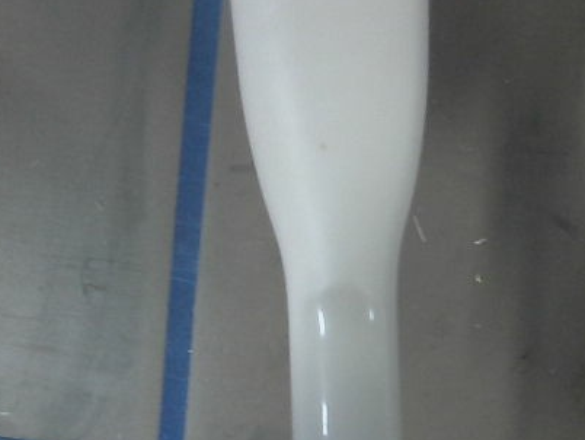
Pixel x=309, y=139 appears at a camera distance of 141mm.
The distance separating pixel x=427, y=350 and pixel x=373, y=388 is roughly 107mm.
In this image, the depth of pixel x=373, y=388 is roughly 138mm.
The z-distance from the camera to pixel x=569, y=166 is 228mm.
In camera coordinates, pixel x=463, y=334 has a depth of 238mm.
Seen from the camera, pixel x=427, y=350 lies at a depth of 239mm.
The z-distance from the camera to pixel x=6, y=408 is 257mm.
